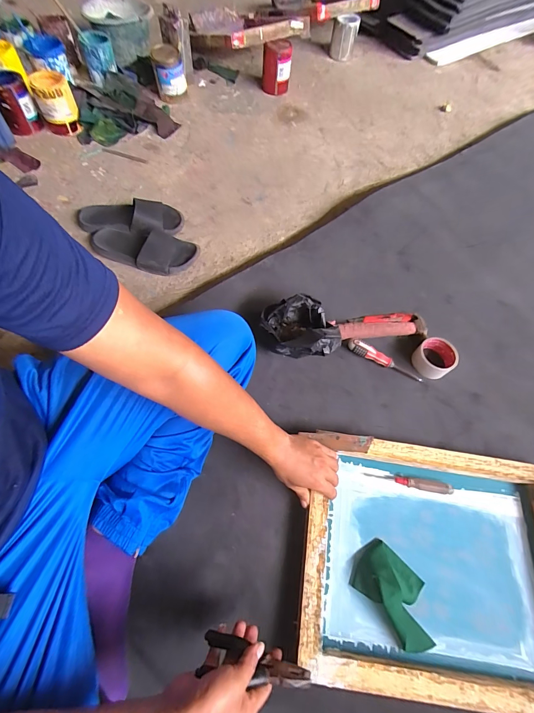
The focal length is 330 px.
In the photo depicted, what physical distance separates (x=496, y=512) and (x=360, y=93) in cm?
142.9

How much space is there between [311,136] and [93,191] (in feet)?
2.414

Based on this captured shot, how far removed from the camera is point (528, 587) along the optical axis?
57.6 centimetres

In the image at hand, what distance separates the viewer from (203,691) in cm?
36.4

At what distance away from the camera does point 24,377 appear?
0.492m

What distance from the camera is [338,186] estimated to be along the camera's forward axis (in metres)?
1.050

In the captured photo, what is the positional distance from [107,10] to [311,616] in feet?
5.428

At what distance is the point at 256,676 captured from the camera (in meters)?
0.417

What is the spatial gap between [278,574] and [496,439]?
0.524m

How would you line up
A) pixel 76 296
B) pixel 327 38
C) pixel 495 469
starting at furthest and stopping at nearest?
pixel 327 38 → pixel 495 469 → pixel 76 296

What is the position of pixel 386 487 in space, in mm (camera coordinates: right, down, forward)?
(235, 256, 640)

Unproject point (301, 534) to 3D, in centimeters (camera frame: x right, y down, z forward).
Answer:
(6.3, 33.1, 60.7)

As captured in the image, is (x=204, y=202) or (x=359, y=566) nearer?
(x=359, y=566)

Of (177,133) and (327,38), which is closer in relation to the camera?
(177,133)

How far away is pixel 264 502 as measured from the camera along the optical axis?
61.2 centimetres

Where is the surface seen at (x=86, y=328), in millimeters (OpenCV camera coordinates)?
(-166, -26, 300)

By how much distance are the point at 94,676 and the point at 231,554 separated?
233 millimetres

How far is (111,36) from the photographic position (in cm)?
102.0

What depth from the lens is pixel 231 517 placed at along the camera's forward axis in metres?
0.598

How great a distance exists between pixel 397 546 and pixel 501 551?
0.641 feet

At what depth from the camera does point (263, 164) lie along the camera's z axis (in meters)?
1.053

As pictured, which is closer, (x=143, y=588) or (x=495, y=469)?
(x=143, y=588)

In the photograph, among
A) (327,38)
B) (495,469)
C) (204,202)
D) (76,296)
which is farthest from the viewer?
(327,38)
